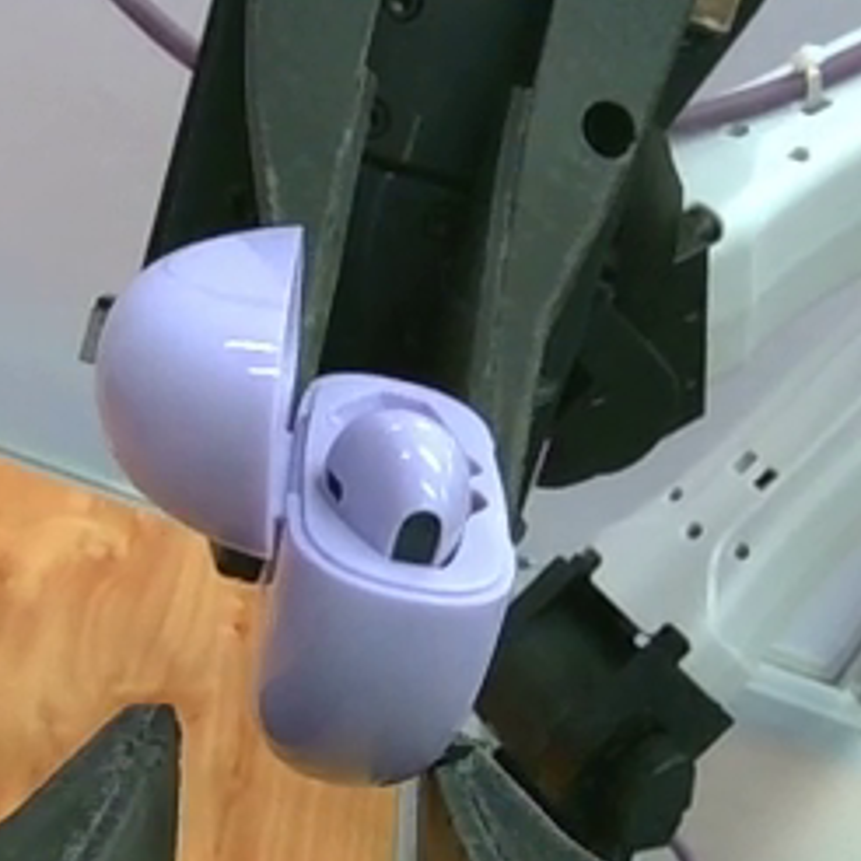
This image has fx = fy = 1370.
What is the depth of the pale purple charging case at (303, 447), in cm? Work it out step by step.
True span ≈ 4.8 cm
Edge pixels: (193, 245), (456, 728)
Span in pixels = √((456 − 193)² + (728 − 245)²) = 550 px
Depth = focal length × true span / span in pixels = 1370 × 4.8 / 550 = 12.0 cm
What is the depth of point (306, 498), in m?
0.116
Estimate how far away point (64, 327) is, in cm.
78.7
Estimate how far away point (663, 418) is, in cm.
34.0
